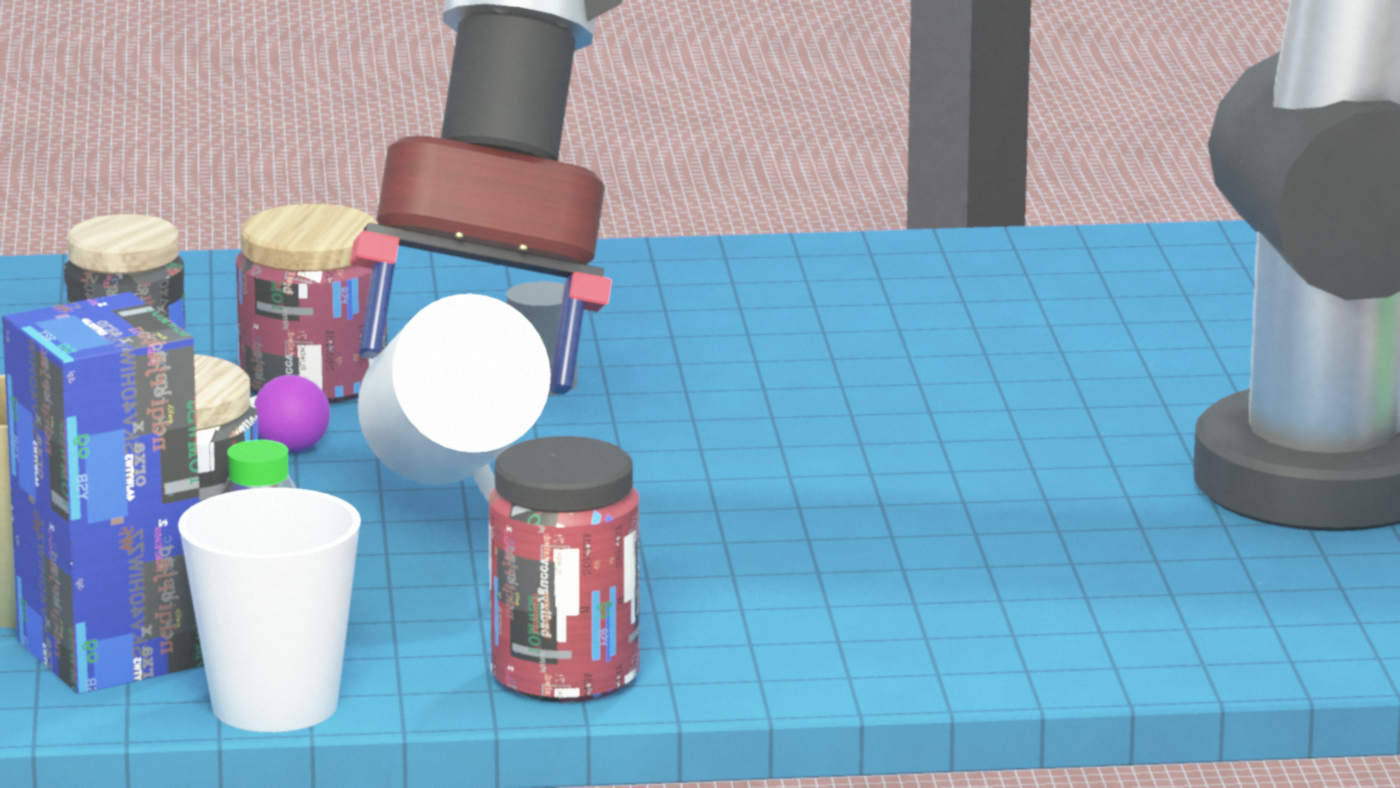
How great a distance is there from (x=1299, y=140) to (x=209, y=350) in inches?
26.86

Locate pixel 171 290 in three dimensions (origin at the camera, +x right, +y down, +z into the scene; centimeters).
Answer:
(-29.1, -5.7, 284.7)

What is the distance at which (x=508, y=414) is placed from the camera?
8.585ft

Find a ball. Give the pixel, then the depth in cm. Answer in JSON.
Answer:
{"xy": [292, 412], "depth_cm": 281.9}

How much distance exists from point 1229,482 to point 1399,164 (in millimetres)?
200

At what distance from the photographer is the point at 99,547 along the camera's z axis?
2523 millimetres

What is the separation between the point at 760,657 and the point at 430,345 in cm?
23.0

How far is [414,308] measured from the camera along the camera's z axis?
10.040ft

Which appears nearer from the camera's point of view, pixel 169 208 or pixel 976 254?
pixel 976 254

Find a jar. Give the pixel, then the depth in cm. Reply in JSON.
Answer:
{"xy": [564, 569], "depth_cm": 250.4}

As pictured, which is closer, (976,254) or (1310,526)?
(1310,526)

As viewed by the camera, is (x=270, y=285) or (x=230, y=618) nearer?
(x=230, y=618)

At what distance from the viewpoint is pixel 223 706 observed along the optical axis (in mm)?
2508

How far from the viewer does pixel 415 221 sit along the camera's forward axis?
8.712ft

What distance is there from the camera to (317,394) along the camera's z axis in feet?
9.28

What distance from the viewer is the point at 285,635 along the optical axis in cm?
247.9

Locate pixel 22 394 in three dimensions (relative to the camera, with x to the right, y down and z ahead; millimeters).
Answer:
(-332, 0, 2534)

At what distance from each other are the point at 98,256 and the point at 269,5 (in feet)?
9.62

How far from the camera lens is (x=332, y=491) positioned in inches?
109.92
